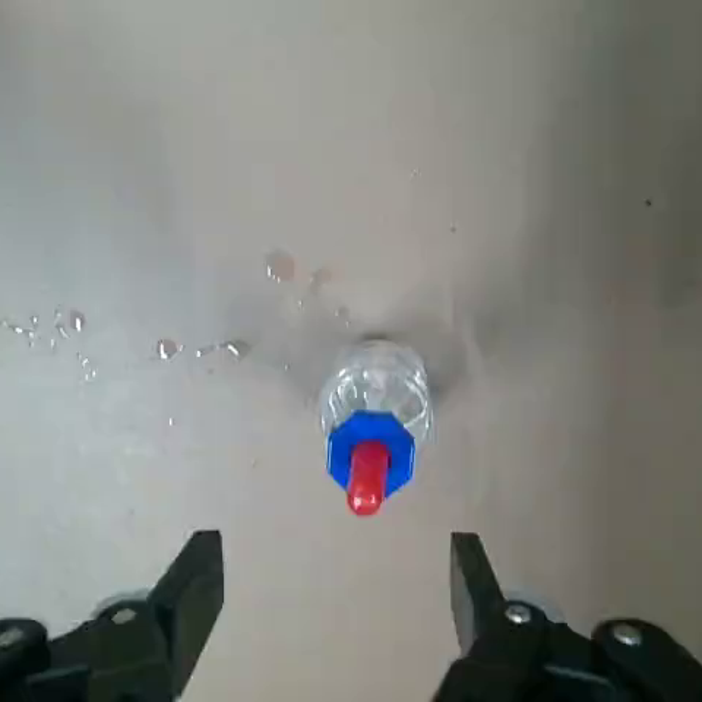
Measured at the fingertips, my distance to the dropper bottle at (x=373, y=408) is 9.4 cm.
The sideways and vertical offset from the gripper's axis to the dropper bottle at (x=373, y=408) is 1.0 cm to the right and 2.0 cm up.
